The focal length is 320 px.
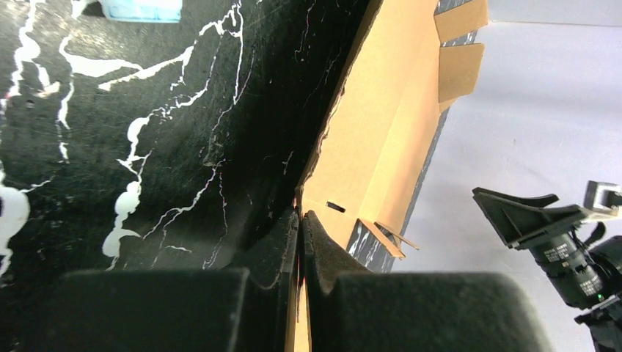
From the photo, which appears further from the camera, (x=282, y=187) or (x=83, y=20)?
(x=282, y=187)

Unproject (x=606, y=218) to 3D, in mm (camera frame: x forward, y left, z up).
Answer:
(423, -408, -53)

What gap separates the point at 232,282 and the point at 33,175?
87 millimetres

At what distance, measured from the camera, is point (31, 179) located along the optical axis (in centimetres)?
8.6

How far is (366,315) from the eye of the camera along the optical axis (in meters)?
0.031

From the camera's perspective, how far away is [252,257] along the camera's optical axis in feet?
0.289

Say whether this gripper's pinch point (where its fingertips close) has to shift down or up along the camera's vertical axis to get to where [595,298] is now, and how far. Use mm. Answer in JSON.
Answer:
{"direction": "down", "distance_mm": 146}

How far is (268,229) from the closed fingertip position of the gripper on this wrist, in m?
0.060

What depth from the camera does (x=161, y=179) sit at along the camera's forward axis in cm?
12.3

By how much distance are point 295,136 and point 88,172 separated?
4.70 inches

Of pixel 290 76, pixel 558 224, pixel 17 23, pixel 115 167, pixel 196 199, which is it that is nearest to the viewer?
pixel 17 23

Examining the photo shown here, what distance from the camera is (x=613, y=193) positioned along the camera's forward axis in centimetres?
42.2

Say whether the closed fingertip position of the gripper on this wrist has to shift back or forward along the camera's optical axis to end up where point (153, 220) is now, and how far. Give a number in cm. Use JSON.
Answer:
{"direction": "back", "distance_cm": 2.4}

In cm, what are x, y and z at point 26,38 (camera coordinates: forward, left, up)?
(7.7, 6.8, 3.4)

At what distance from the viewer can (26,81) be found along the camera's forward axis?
79 mm

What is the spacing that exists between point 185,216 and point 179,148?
0.032m

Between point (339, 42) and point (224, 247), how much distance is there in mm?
147

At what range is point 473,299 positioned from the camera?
32 millimetres

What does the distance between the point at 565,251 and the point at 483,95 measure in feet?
1.459

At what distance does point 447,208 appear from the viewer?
0.732 meters

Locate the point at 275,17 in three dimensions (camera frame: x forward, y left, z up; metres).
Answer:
(0.149, 0.014, 0.076)

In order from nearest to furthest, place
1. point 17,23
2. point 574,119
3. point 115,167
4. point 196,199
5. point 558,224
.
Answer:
point 17,23 < point 115,167 < point 196,199 < point 558,224 < point 574,119

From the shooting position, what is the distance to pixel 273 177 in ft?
0.625

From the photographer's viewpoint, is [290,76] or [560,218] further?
[560,218]

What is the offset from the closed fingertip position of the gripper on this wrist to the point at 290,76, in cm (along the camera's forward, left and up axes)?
(2.5, 0.6, 7.4)

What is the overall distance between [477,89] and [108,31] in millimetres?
843
